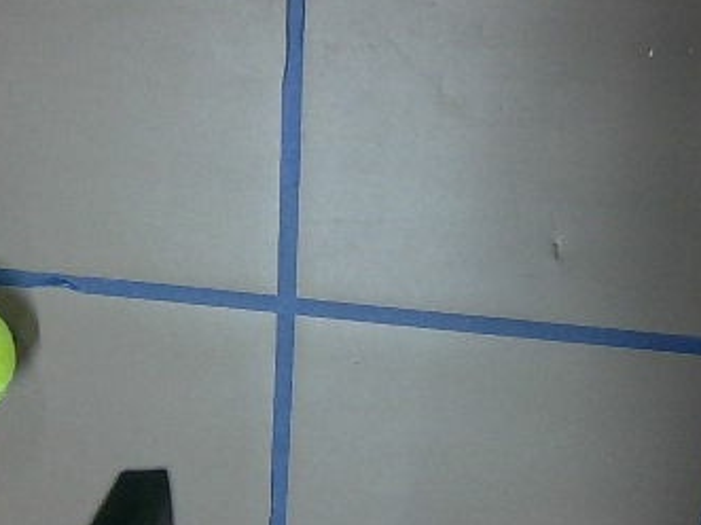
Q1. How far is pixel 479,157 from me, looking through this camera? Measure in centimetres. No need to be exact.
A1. about 48 cm

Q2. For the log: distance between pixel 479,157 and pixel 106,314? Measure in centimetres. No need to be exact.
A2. about 22 cm

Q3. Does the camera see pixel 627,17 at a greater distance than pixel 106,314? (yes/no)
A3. no

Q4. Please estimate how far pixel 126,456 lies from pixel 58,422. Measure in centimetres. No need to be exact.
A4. about 4 cm

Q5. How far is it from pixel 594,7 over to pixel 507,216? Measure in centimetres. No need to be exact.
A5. about 11 cm

